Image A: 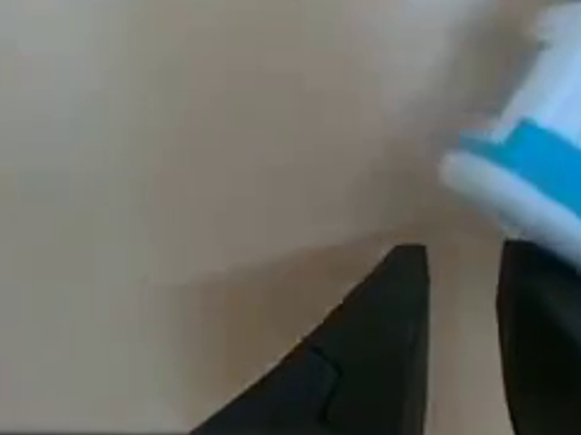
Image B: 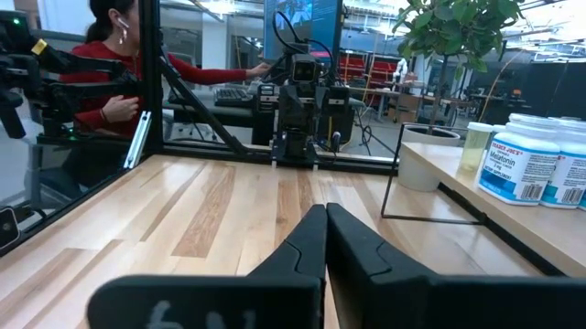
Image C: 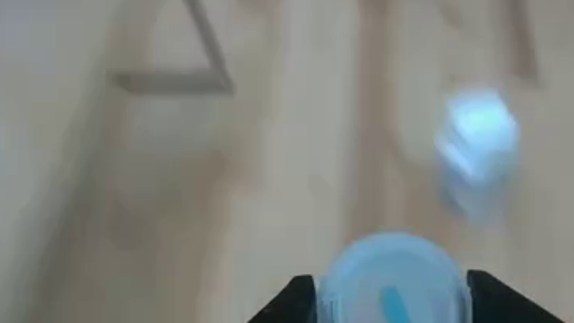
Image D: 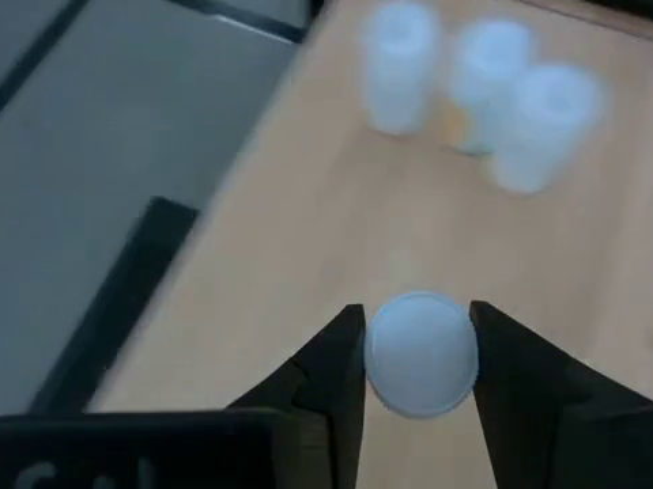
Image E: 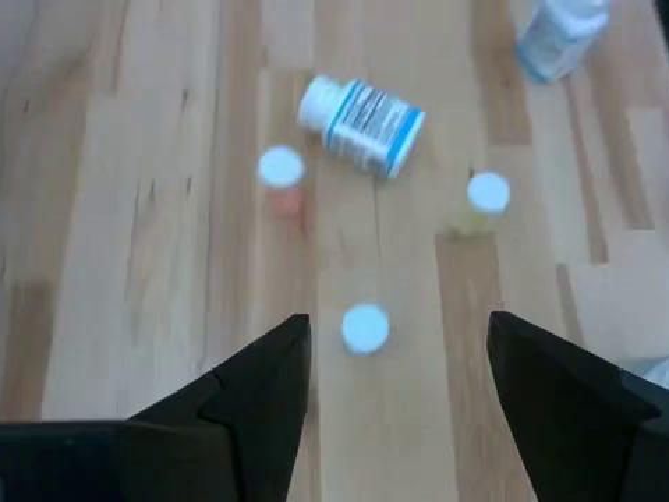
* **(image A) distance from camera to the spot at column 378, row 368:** 7.0 cm.
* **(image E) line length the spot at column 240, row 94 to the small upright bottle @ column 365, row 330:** 22.7 cm.
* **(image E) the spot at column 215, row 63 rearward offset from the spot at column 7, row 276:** 5.7 cm.
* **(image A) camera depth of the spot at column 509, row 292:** 9.3 cm.
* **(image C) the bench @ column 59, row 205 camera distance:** 45.0 cm.
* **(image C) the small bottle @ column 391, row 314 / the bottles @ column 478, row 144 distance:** 24.7 cm.
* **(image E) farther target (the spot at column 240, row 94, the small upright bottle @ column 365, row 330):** The spot at column 240, row 94.
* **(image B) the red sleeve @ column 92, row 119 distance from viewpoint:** 73.6 cm.
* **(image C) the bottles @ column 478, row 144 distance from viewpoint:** 31.7 cm.
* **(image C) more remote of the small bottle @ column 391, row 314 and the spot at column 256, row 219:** The spot at column 256, row 219.
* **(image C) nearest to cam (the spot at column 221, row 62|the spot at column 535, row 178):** The spot at column 535, row 178.
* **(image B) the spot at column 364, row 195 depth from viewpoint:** 66.3 cm.
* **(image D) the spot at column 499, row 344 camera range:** 8.0 cm.
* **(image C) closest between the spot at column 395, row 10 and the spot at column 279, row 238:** The spot at column 279, row 238.
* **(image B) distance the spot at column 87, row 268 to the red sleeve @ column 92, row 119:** 52.3 cm.
